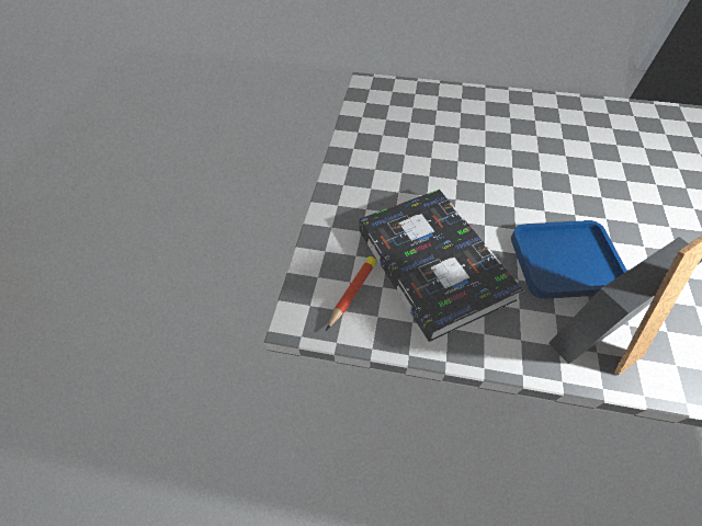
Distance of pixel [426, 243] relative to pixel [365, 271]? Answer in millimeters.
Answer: 93 mm.
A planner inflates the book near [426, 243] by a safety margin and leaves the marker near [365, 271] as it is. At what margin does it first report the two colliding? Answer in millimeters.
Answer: 5 mm.
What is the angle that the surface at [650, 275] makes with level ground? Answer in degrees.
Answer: 0 deg.
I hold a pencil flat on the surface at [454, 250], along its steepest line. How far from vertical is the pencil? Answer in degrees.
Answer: 90 deg.
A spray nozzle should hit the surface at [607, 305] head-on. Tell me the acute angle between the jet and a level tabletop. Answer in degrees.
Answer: 0 deg.
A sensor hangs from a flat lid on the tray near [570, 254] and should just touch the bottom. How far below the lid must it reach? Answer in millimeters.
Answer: 11 mm.
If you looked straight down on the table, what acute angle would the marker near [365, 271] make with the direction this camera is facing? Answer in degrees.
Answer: 30 deg.
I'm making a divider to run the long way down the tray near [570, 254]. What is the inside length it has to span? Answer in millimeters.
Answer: 122 mm.
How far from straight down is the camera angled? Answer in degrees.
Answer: 34 deg.
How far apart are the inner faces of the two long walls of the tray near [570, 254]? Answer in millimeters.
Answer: 105 mm.
